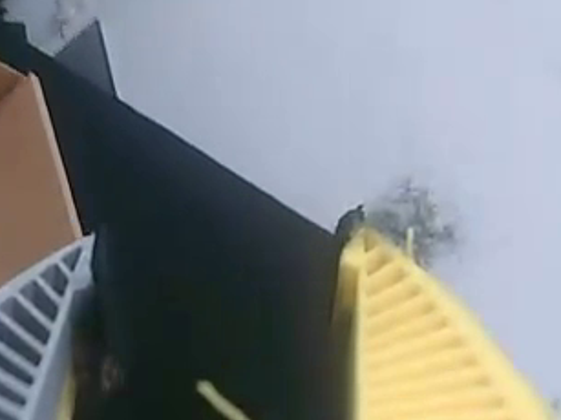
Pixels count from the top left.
- Which is nearer in depth, pixel (88,315) or pixel (28,176)?
- pixel (88,315)
- I want the one farther from the camera, pixel (218,145) or pixel (79,263).
- pixel (218,145)
- What's the z-distance of pixel (393,322) from the camera?
- about 108mm
- the depth at pixel (318,26)?
- about 1095mm
